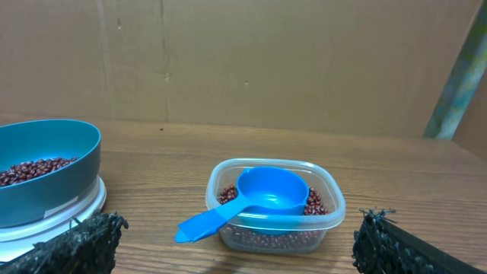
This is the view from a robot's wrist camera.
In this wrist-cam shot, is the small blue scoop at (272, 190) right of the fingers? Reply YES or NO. YES
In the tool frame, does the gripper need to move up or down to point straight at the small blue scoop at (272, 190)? You'd move down.
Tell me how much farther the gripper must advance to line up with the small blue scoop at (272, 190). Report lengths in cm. 20.2 cm ahead.
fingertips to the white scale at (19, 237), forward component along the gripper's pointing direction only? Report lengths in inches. Estimated 4.6 in.
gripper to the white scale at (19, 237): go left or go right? Left, as far as I can tell.
